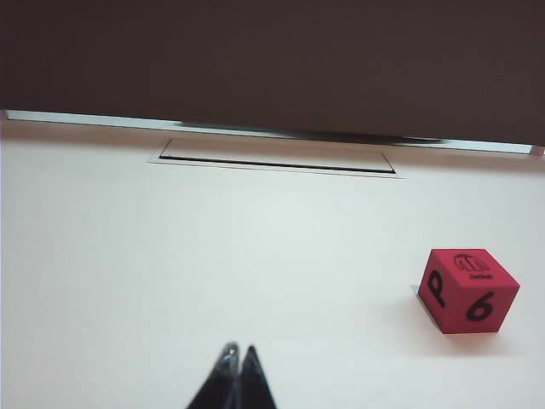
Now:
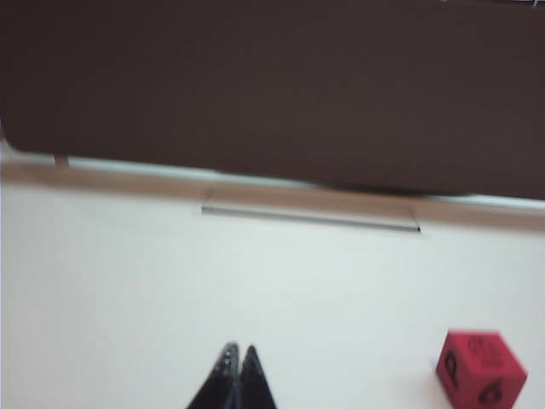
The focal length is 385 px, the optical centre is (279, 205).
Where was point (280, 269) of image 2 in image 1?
[248, 208]
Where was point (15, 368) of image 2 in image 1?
out of view
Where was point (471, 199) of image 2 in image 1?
[443, 145]
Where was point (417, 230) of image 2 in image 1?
[393, 173]
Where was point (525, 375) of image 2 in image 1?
[517, 286]
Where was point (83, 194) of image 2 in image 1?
[24, 142]
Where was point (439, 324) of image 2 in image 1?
[419, 253]
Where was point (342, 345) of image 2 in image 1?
[318, 275]
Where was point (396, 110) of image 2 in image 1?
[367, 44]
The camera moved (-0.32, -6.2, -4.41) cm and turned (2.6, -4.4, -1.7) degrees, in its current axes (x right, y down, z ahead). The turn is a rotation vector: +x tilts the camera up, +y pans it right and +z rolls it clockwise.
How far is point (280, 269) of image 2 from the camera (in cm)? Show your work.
Match in image 1: (248, 208)
Lens distortion: small
Corrected for the turn = (248, 208) rotated by (-2.6, 4.4, 1.7) degrees = (277, 225)
Shift in y = 225 - 269 = -44 px
Pixels from centre = 225 - 205 = 20 px
Depth = (focal length × move down - pixels from centre × move ahead) / shift = (385 × (-6.2) - 20 × (-4.41)) / (-44) = (-2387 - (-88.2)) / (-44) = -2298.8 / (-44) = 52.2 cm
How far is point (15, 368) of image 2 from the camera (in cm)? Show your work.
Match in image 1: out of view, so can't triangulate
Estimated depth ≈ 35.9 cm
